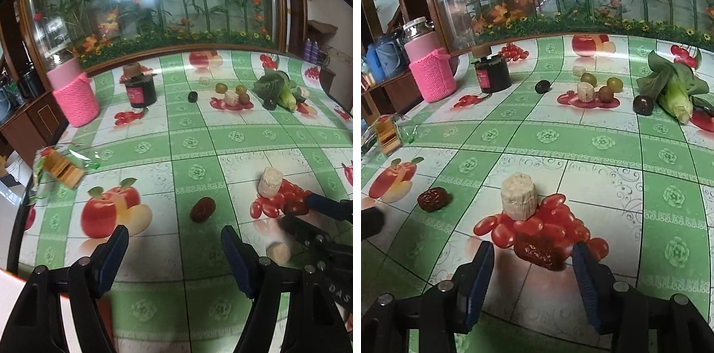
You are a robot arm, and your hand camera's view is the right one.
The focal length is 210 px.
real length of the beige chunk at <517, 196>: 3.4 centimetres
the beige chunk at <517, 196> real width: 2.4 centimetres
farther from viewpoint the leafy green vegetable at <675, 84> vs the beige chunk at <517, 196>: the leafy green vegetable
